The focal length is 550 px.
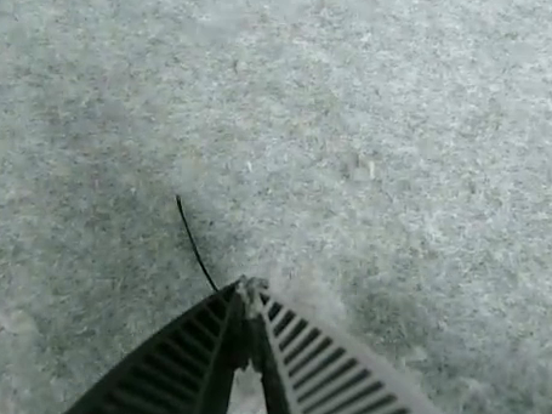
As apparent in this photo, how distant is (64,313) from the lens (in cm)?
21.5

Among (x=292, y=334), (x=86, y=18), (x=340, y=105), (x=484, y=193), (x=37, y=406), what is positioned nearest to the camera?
(x=292, y=334)

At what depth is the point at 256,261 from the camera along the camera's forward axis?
0.752ft

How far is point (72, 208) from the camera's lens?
0.240 metres

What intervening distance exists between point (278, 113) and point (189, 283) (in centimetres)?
9.9

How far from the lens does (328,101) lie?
0.278 m

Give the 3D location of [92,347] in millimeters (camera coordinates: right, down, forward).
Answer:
(-70, 53, 208)

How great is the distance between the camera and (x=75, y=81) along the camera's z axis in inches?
10.97

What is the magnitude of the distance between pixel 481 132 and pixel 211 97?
13.5 cm

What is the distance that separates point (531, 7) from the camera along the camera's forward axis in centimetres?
32.1

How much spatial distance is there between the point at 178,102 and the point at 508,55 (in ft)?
0.591

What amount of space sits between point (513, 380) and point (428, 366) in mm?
32

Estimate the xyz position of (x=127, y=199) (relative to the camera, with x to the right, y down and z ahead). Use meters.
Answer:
(-0.066, -0.003, 0.243)

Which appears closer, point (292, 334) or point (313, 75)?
point (292, 334)

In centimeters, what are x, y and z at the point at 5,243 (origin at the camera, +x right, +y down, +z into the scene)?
(-11.3, 1.5, 23.0)

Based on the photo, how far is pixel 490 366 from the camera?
0.209 m

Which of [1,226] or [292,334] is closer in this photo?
[292,334]

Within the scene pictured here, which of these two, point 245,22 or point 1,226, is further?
point 245,22

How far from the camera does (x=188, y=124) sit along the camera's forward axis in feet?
0.875

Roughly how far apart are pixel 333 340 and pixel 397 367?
11.1 cm

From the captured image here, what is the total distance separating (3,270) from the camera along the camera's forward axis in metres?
0.224

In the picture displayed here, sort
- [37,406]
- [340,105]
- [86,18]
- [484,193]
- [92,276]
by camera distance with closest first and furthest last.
[37,406] → [92,276] → [484,193] → [340,105] → [86,18]

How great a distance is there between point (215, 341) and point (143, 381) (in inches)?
0.68
